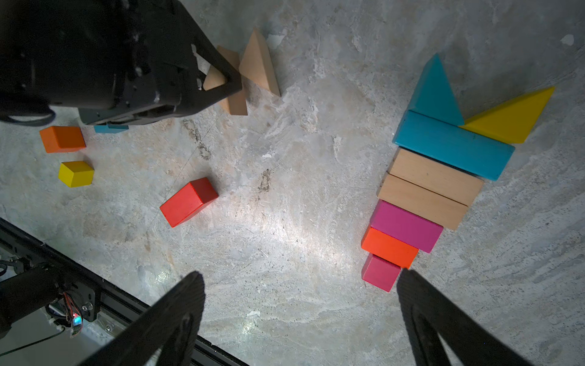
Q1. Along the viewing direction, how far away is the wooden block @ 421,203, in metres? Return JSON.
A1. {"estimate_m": 0.196}

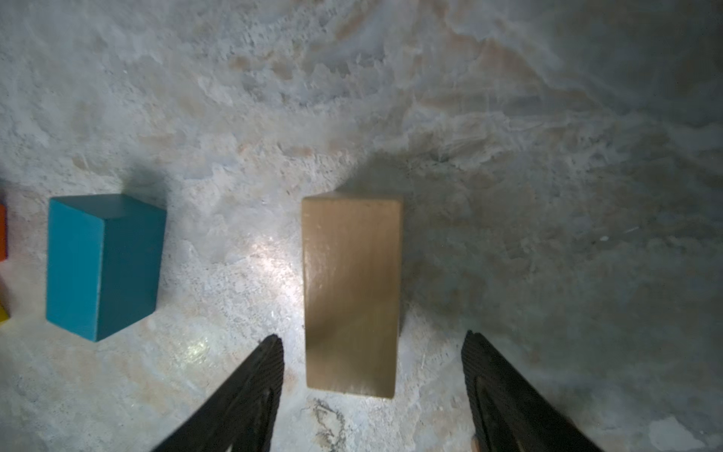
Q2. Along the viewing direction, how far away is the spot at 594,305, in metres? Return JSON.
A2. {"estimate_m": 0.094}

